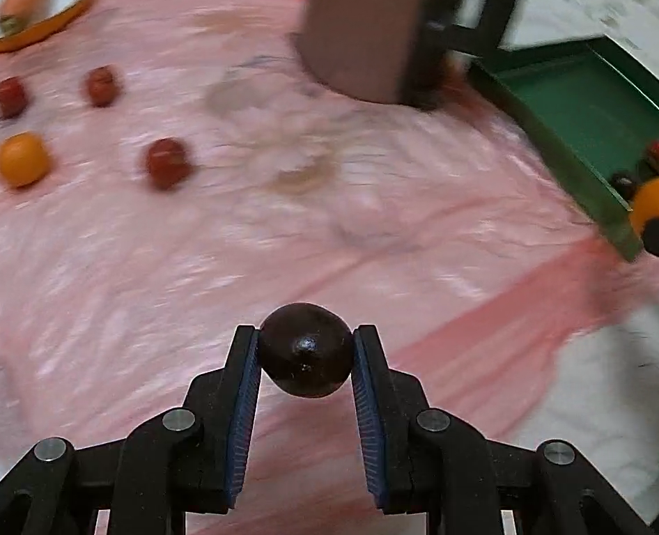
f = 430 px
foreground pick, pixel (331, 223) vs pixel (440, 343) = pixel (440, 343)
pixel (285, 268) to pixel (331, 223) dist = 1.7 inches
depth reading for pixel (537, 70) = 15.4 inches
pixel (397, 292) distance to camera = 9.0 inches
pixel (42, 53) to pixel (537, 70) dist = 20.5 inches
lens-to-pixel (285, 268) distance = 9.2 inches
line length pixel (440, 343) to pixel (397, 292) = 1.4 inches
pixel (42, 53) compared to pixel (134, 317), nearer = pixel (134, 317)
